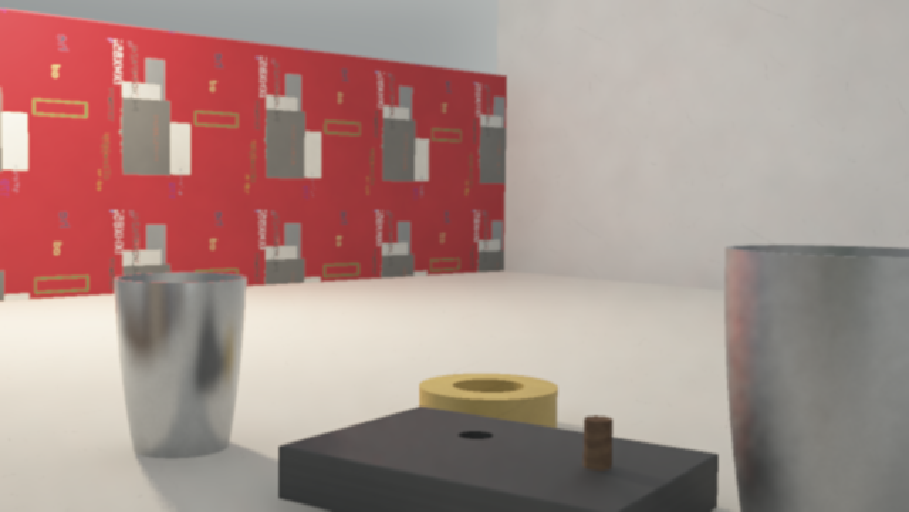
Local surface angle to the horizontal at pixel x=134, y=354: 85 deg
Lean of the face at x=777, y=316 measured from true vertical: 2 deg
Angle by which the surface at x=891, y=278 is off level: 89 deg
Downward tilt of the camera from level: 3 deg
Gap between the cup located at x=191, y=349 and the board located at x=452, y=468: 2.3 inches
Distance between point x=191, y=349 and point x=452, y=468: 4.9 inches
